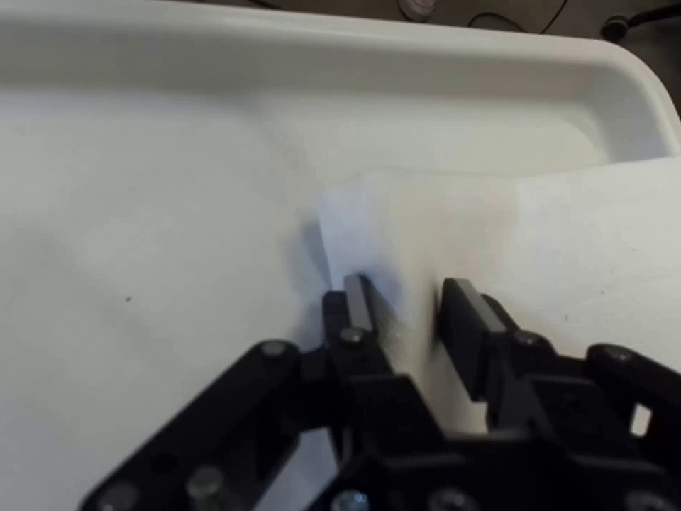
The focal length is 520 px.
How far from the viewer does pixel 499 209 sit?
189mm

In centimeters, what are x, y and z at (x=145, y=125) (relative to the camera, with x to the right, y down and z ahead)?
(-6.6, -4.4, 17.3)

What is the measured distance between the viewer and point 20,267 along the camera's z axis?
14.7 cm

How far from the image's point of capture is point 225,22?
167 mm

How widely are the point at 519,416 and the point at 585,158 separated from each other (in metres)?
0.169

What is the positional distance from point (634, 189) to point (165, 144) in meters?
0.174

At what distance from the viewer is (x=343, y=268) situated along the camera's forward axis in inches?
6.54

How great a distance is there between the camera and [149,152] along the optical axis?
6.73 inches

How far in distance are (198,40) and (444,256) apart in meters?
0.106

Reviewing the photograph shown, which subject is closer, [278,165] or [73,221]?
[73,221]

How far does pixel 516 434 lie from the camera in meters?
0.104

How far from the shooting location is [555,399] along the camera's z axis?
0.101 m

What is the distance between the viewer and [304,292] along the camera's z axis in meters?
0.175

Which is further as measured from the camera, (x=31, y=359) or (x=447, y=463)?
(x=31, y=359)

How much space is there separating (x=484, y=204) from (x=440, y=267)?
3.3 cm

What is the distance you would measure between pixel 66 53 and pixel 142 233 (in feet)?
0.198

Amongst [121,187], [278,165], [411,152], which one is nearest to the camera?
[121,187]

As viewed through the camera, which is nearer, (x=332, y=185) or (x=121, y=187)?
(x=121, y=187)

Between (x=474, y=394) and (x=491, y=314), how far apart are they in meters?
0.023

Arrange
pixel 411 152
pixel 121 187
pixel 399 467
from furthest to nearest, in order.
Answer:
pixel 411 152 → pixel 121 187 → pixel 399 467

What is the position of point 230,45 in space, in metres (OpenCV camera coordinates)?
(-0.037, -0.070, 0.170)

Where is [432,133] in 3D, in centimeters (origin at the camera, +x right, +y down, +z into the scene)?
(3.7, -5.0, 21.6)

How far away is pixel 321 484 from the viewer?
0.157 m
